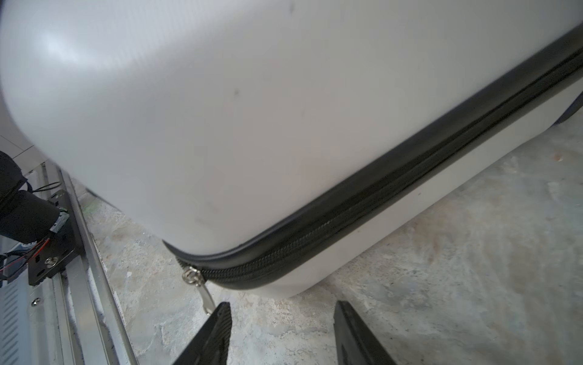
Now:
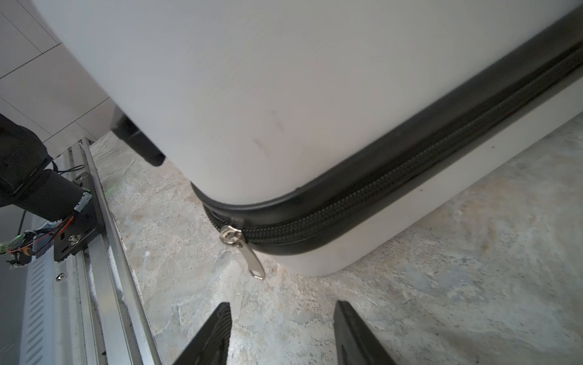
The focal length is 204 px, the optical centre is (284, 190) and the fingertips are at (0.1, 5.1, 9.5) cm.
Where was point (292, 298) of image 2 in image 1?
[269, 313]
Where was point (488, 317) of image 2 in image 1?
[431, 320]
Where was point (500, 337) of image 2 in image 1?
[440, 337]
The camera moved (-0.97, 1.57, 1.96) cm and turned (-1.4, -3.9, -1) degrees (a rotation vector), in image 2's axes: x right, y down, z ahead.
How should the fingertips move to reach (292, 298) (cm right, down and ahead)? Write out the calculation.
In image 1: (269, 313)
Lens distortion: small
Corrected for the turn = (269, 313) rotated by (1.4, 3.9, 1) degrees = (281, 306)
Parallax in x = 281 - 292 = -11 px
Pixels from centre = 281 - 284 = -3 px
Depth = (focal length × move right - pixels from centre × move ahead) / parallax = (204 × (-0.97) - (-3) × 1.96) / (-11) = (-197.88 - (-5.88)) / (-11) = -192 / (-11) = 17.5 cm
Right of the camera ≈ 0.7 cm
Down from the camera ≈ 8.6 cm
Offset = (right, down, depth) - fingertips = (0.7, 8.6, 17.5) - (0.1, 5.1, 9.5) = (0.6, 3.5, 8.0) cm
Between the fingers? no
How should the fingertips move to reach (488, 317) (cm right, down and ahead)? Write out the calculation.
In image 1: (431, 320)
Lens distortion: small
Corrected for the turn = (431, 320) rotated by (1.4, 3.9, 1) degrees = (448, 322)
Parallax in x = 448 - 488 = -40 px
Pixels from centre = 448 - 284 = 164 px
Depth = (focal length × move right - pixels from centre × move ahead) / parallax = (204 × (-0.97) - 164 × 1.96) / (-40) = (-197.88 - 321.44) / (-40) = -519.32 / (-40) = 13.0 cm
Right of the camera ≈ 13.1 cm
Down from the camera ≈ 7.5 cm
Offset = (right, down, depth) - fingertips = (13.1, 7.5, 13.0) - (0.1, 5.1, 9.5) = (13.0, 2.4, 3.5) cm
Between the fingers? no
